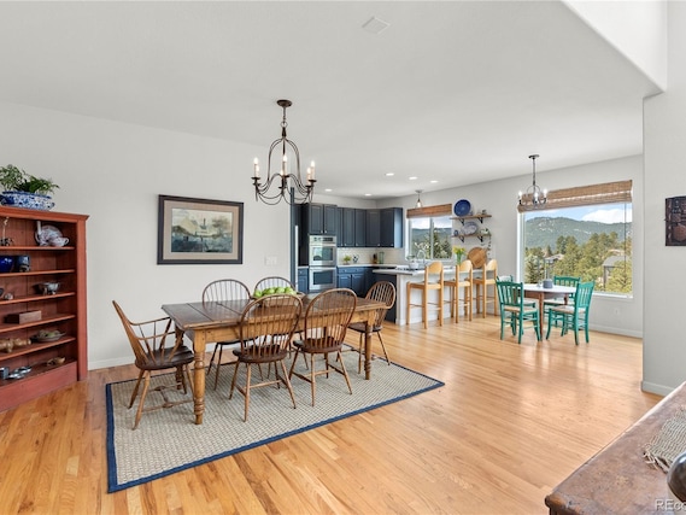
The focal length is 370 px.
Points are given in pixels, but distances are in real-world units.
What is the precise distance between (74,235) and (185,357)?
177cm

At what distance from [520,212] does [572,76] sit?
4055mm

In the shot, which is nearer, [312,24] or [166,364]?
[312,24]

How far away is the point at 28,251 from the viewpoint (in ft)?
10.9

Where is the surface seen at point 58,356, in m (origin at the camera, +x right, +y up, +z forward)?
(-2.70, -0.94, 3.50)

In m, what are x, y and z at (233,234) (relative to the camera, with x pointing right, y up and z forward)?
(-1.36, 0.28, 4.54)

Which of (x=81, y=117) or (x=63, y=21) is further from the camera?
(x=81, y=117)

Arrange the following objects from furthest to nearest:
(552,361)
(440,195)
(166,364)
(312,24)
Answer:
1. (440,195)
2. (552,361)
3. (166,364)
4. (312,24)

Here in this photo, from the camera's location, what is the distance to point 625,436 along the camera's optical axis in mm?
864

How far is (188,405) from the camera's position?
9.44ft

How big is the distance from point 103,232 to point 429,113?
11.6 feet

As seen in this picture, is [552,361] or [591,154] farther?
[591,154]

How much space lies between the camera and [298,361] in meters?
4.12

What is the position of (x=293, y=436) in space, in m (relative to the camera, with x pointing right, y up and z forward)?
(-0.33, -1.20, 2.45)

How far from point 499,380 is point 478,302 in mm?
3724

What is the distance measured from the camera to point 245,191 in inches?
183

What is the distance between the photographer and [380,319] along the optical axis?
12.0ft

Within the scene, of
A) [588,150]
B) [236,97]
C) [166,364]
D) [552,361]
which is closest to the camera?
[166,364]

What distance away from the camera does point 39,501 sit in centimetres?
182

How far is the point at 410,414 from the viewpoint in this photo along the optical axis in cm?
276

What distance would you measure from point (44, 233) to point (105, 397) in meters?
1.55

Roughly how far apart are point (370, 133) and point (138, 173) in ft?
8.55

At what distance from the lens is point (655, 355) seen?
3108 mm
